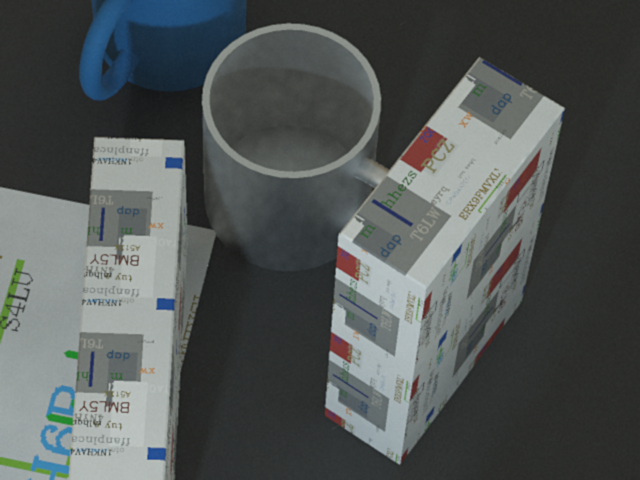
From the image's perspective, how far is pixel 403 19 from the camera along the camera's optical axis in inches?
48.60

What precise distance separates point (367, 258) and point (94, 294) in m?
0.132

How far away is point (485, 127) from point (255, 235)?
0.172m

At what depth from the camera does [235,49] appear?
3.685 ft

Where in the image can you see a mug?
(156, 43)

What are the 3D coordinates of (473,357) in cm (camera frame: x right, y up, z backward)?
(6.7, -5.1, -114.0)

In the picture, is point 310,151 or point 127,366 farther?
point 310,151

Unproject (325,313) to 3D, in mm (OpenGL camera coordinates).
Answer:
(2, -33, -1162)

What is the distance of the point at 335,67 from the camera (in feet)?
3.753

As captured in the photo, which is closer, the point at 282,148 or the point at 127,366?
the point at 127,366

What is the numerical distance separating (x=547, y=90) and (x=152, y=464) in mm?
304

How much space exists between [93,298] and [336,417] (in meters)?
0.135

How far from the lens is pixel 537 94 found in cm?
101.6

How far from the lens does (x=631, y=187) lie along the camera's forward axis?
1196 millimetres

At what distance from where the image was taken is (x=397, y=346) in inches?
40.68

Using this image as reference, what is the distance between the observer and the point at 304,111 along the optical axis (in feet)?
3.899

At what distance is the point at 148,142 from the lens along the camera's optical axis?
109.2cm
